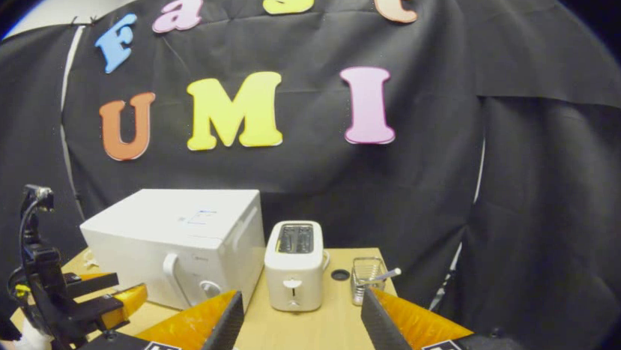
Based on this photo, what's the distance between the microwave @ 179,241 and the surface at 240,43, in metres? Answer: 0.799 metres.
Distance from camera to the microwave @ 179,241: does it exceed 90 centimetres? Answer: No.
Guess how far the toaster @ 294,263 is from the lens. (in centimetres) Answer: 46.3 centimetres.
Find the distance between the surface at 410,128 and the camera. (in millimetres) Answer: 775 millimetres.
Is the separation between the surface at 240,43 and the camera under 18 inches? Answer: No.
